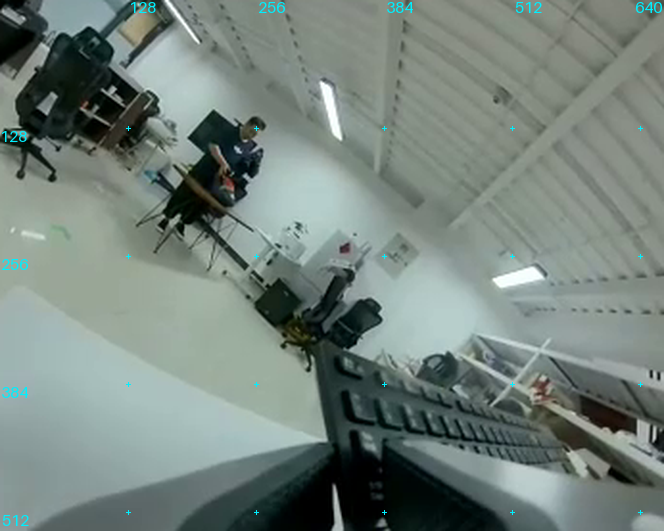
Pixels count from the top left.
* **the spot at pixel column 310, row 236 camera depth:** 4.43 m
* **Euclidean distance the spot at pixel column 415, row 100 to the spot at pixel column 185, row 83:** 4.63 m
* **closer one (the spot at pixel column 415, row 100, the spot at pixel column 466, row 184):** The spot at pixel column 415, row 100
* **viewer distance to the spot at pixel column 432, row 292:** 4.16 m
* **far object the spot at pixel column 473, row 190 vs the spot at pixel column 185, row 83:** The spot at pixel column 185, row 83
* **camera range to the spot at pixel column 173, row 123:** 4.36 m
